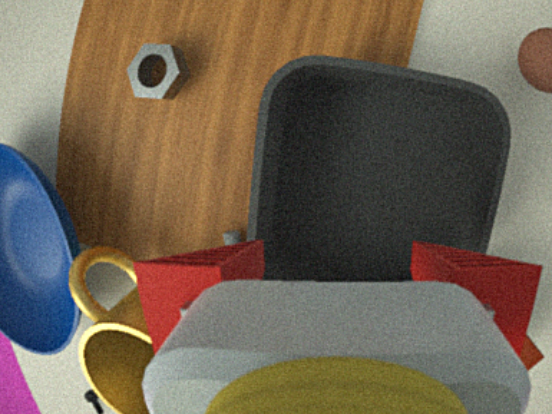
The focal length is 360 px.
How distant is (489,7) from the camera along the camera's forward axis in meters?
0.165

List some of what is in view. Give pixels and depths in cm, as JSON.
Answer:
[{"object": "bowl", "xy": [15, 247], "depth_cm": 26.4}, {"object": "ball", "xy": [549, 60], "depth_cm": 13.5}, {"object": "nut", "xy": [146, 66], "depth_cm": 20.2}, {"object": "bolt", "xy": [95, 401], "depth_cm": 28.9}, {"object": "bin", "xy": [372, 168], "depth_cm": 19.6}]

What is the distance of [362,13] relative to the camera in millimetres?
180

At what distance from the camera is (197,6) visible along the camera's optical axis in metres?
0.195

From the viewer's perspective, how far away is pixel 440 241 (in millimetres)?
198

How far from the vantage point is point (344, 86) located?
189 millimetres

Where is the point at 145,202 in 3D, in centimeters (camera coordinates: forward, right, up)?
(23.1, -8.8, 0.3)

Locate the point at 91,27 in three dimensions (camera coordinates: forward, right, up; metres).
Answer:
(0.211, -0.136, 0.125)

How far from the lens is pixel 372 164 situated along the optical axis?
0.196m

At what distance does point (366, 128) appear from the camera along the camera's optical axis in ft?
0.629

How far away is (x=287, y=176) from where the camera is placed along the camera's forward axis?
0.678ft
